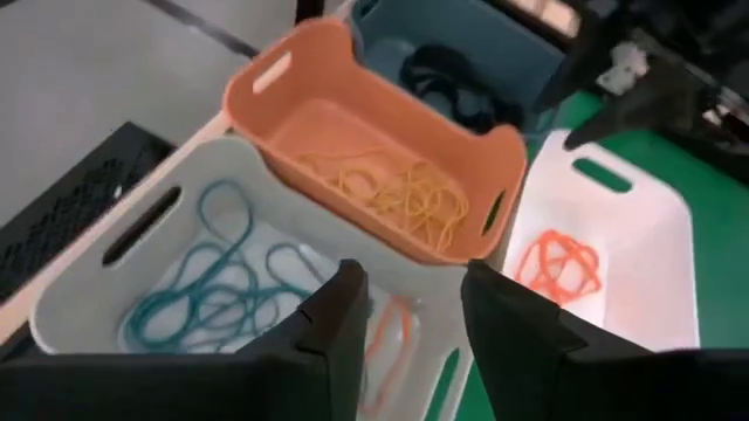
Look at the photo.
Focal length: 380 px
| Euclidean distance to the white basket near (89, 297) from fingertips | 192 mm |
